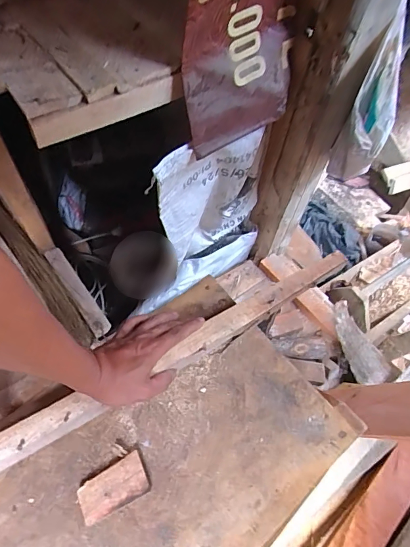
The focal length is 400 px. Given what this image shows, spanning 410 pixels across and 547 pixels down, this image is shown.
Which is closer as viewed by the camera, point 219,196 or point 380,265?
point 219,196

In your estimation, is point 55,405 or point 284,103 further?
point 284,103

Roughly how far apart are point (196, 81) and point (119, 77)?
128 millimetres

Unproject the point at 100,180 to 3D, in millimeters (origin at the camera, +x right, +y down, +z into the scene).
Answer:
(-385, -344, 1458)

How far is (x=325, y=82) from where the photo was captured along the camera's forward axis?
714 mm

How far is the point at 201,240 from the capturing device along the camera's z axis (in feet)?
3.75

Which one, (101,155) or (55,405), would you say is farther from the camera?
(101,155)

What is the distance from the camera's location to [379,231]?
169.1cm

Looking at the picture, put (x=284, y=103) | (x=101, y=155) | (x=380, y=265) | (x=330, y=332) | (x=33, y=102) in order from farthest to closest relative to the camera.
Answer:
(x=380, y=265) > (x=101, y=155) > (x=330, y=332) > (x=284, y=103) > (x=33, y=102)

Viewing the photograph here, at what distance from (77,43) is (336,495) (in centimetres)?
108.8

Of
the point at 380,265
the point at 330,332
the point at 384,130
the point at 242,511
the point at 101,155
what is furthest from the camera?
the point at 380,265

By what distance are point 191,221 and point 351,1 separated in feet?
1.84

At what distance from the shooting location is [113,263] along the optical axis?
1.48 meters

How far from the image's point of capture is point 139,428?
49.1 centimetres

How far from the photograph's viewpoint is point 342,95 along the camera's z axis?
715 mm

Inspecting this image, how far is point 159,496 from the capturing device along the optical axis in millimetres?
457

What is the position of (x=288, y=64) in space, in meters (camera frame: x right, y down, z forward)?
(0.153, -0.385, 0.731)

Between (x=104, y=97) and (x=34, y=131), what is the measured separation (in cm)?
12.0

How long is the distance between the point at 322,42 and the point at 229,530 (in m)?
0.72

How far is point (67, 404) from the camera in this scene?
455 millimetres

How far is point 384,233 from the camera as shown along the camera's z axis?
66.51 inches

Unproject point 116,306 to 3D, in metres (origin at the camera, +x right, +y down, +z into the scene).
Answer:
(-0.344, 0.126, 1.542)

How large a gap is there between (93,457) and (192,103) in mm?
578
